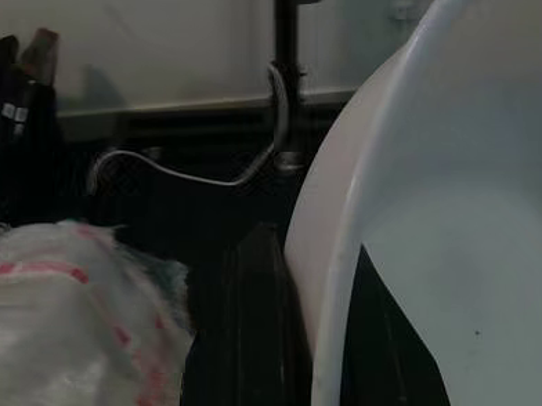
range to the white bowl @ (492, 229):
13.9 cm
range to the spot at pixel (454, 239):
13.4 cm
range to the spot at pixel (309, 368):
6.9 cm
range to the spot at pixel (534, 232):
14.6 cm
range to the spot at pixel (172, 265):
99.5 cm
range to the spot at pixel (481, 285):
13.9 cm
